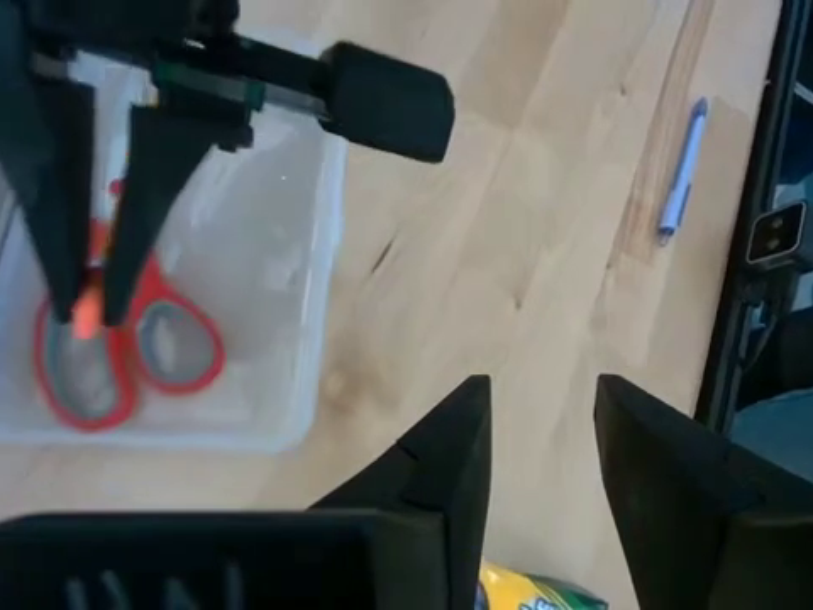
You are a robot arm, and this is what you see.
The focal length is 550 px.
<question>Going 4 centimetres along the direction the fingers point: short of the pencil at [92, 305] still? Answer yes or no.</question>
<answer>Yes.</answer>
